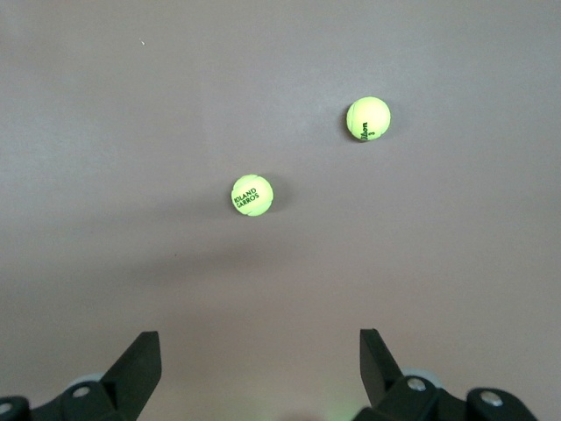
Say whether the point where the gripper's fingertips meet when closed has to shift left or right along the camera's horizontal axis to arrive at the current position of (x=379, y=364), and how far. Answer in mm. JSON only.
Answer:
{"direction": "right", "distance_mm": 45}

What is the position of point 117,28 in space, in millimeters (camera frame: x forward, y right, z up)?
(545, -267, 298)

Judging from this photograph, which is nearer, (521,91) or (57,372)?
(521,91)

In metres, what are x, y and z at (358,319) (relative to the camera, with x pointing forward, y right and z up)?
(0.649, 0.145, -0.206)

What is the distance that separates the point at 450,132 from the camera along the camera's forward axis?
1.902ft

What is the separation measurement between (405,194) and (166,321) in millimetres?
505

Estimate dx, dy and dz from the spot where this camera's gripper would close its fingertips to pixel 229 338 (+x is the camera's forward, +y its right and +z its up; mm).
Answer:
(491, -92, -184)

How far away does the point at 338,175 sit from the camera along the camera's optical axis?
1.953 ft

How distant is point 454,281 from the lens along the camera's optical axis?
63.3cm

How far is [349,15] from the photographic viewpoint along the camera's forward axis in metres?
0.54

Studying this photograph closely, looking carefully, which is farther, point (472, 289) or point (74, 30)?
point (472, 289)

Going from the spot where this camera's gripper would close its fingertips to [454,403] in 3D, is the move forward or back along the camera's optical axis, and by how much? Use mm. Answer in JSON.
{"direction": "back", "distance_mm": 62}

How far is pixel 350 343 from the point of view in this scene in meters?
0.66

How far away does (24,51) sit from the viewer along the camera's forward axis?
1.810ft

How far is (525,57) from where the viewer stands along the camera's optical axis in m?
0.56

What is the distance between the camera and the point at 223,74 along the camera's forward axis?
1.837 feet

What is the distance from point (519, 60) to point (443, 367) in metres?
0.58

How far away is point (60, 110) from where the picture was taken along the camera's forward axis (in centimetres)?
57.0

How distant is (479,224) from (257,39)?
0.51 metres

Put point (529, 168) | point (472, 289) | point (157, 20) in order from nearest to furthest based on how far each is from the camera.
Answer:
point (157, 20), point (529, 168), point (472, 289)

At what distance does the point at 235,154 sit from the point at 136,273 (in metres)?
0.29

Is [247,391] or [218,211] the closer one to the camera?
[218,211]

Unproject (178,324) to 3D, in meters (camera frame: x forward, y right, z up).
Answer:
(0.648, -0.200, -0.215)

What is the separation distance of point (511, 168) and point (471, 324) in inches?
11.86

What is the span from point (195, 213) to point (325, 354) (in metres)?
0.37

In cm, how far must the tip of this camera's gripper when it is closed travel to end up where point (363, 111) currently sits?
43.7

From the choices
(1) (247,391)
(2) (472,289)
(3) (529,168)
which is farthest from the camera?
(1) (247,391)
